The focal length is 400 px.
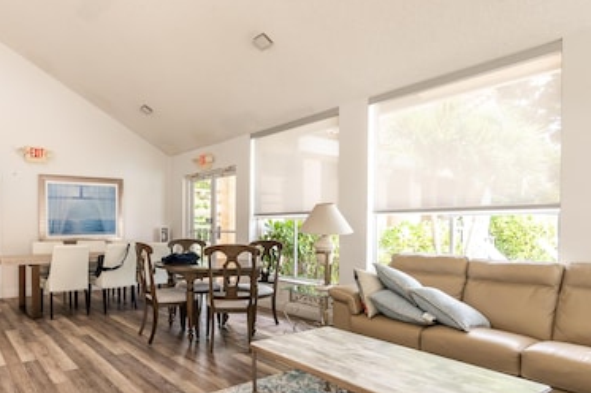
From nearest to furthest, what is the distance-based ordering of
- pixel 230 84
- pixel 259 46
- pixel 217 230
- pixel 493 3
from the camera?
pixel 493 3 → pixel 259 46 → pixel 230 84 → pixel 217 230

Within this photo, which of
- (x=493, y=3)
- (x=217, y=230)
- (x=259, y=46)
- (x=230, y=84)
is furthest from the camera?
(x=217, y=230)

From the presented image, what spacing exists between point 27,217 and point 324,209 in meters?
4.67

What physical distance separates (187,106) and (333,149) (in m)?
2.23

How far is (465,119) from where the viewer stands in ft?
12.7

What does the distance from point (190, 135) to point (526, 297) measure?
191 inches

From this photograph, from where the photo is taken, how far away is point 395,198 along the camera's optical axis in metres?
4.22

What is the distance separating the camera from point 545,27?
333 centimetres

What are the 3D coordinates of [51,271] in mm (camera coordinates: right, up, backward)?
(-2845, -871, -4079)

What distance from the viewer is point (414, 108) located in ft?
13.7

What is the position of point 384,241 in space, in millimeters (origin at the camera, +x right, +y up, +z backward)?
(859, -486, -4360)

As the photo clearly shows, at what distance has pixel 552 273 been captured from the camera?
123 inches

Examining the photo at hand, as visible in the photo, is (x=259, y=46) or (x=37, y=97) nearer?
(x=259, y=46)

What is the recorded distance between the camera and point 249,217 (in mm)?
5658

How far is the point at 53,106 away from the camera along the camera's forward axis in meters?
5.82

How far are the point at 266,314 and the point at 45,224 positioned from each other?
150 inches

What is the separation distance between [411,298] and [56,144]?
565cm

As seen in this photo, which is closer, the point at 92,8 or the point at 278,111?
the point at 92,8

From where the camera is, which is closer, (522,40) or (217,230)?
(522,40)

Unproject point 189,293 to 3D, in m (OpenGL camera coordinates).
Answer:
(-1.02, -0.93, -3.58)

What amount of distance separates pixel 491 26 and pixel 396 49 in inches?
27.1

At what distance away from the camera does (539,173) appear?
11.4 ft

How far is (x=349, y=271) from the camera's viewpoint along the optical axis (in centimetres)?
445
